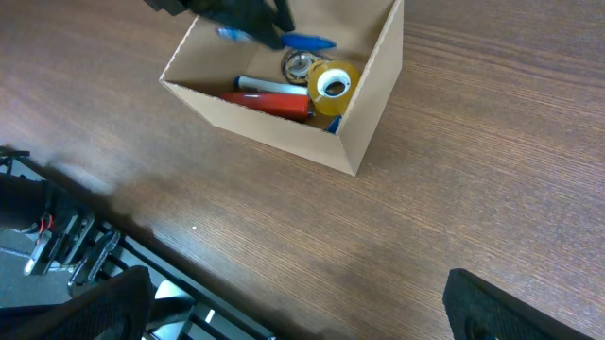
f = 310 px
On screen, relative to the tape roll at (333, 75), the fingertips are lower.
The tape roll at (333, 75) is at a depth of 321 millimetres.
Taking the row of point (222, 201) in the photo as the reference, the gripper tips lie below it.
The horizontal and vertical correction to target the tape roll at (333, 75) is 33 millimetres right and 27 millimetres up.
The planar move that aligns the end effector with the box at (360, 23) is 57 millimetres right and 77 millimetres up.
